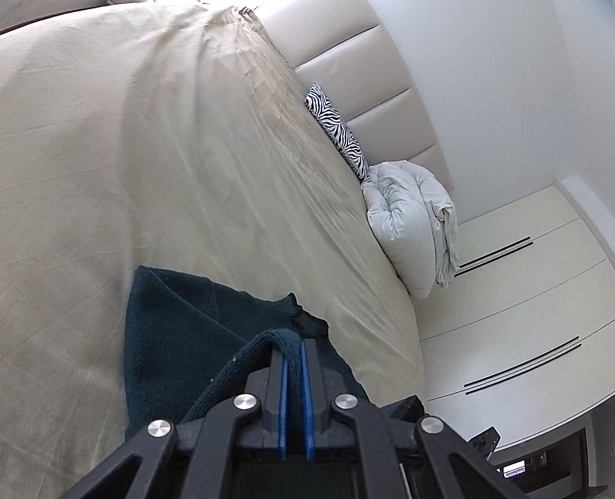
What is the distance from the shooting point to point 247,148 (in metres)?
0.474

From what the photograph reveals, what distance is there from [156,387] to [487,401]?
6.638 ft

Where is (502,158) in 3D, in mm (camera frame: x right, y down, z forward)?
(1598, -772, 1801)

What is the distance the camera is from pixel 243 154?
1.478ft

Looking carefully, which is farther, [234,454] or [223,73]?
[223,73]

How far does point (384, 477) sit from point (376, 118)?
5.893 feet

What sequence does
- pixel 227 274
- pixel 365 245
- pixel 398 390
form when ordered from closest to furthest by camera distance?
pixel 227 274, pixel 398 390, pixel 365 245

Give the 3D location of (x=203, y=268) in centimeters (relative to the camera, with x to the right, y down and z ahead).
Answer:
(-10.5, 1.9, 27.0)

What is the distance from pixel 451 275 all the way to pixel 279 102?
4.259ft

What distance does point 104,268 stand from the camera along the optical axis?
0.169 meters

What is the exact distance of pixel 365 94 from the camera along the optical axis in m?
1.465

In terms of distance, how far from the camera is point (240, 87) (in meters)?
0.560

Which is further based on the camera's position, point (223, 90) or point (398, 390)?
point (398, 390)

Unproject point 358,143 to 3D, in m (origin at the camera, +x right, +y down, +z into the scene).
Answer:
(0.327, -0.673, 1.668)

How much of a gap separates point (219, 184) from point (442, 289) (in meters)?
2.187

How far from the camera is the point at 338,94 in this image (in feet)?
4.775

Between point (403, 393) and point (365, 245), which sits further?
point (365, 245)

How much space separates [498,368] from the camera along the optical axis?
1.471 meters

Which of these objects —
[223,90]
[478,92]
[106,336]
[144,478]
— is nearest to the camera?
[144,478]

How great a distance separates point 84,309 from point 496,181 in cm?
263.8

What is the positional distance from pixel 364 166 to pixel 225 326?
1449mm

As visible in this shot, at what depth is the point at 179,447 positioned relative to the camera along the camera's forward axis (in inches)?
2.18

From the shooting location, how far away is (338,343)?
0.490 m
